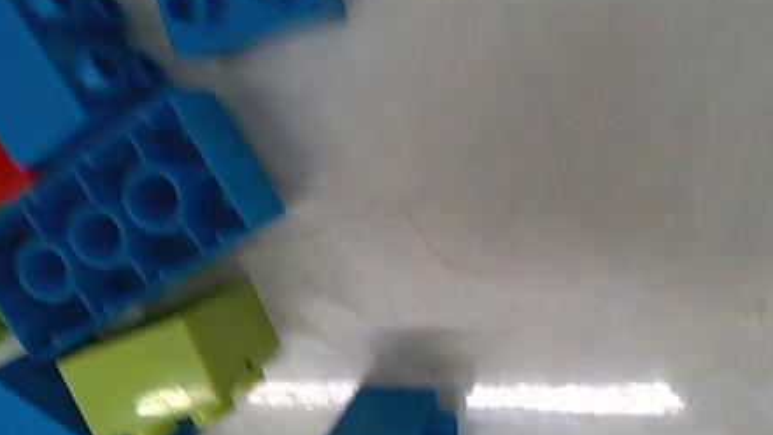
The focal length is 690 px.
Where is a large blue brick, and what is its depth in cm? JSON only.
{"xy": [165, 190], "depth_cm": 14.3}
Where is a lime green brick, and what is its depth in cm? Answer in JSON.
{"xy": [184, 365], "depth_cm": 13.7}
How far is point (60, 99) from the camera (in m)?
0.128
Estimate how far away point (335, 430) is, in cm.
14.4
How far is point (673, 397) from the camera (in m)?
0.152
